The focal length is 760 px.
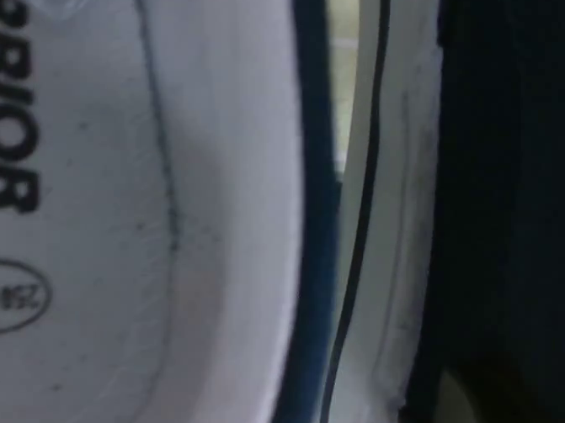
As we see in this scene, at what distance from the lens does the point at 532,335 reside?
10.5 centimetres

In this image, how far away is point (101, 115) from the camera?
115 millimetres

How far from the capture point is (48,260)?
0.360ft

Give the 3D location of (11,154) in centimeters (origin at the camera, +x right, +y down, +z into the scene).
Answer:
(-4.0, -0.8, 10.9)

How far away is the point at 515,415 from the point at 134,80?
0.236 feet

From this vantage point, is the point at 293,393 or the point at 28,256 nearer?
the point at 293,393

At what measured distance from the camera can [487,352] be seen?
11.3 cm

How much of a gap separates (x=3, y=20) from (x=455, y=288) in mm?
79

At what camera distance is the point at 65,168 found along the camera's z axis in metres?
0.112

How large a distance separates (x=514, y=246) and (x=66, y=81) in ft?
0.226

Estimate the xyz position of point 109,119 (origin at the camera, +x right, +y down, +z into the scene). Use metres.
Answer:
(-0.026, -0.014, 0.115)

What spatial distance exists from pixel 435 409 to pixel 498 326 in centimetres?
1.9

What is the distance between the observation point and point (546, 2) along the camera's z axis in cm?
9.8

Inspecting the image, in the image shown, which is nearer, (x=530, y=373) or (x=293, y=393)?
(x=293, y=393)

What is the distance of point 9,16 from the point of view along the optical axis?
110 mm

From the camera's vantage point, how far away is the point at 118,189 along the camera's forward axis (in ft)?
0.376

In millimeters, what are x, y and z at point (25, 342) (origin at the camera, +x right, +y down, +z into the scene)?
(-37, 19, 106)

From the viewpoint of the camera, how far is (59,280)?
110 mm

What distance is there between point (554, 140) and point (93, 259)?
65mm

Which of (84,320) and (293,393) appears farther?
(84,320)
